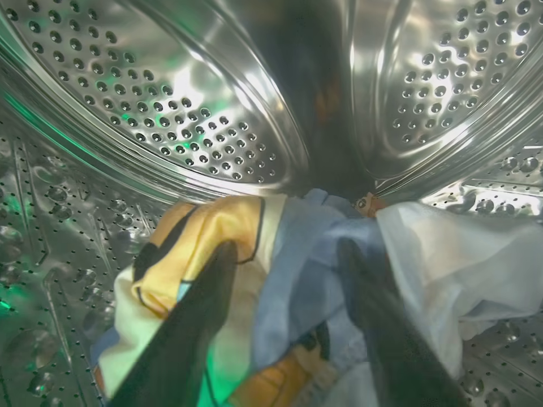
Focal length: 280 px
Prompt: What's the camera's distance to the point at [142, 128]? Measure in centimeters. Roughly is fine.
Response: The camera is separated from the point at [142, 128] by 30 cm.

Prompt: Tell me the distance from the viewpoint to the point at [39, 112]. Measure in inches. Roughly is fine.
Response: The depth of the point at [39, 112] is 11 in.

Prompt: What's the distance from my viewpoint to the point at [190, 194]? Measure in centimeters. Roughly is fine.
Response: From the viewpoint of this photo, the point at [190, 194] is 35 cm away.

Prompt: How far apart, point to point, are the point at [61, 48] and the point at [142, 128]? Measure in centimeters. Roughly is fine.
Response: The distance of the point at [61, 48] from the point at [142, 128] is about 9 cm.

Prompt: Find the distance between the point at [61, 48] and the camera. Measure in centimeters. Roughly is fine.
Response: The point at [61, 48] appears at a camera distance of 25 cm.

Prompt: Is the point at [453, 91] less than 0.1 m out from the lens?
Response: no

